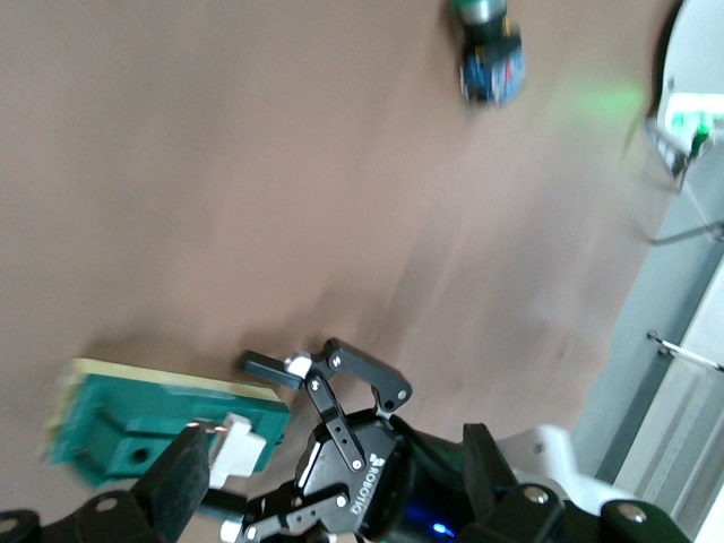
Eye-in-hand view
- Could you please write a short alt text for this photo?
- A black robotic gripper is poised over a brownish surface beside a green and cream object.
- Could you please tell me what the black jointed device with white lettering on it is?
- A robotic gripper
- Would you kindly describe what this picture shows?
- A tilted view from a robot's wrist shows a black gripper near a green object with a cream edge on a brownish surface, with a blurry blue and black item at the top and pale grey structures on the right.
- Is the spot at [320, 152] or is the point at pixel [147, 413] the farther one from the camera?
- Probably the spot at [320, 152].
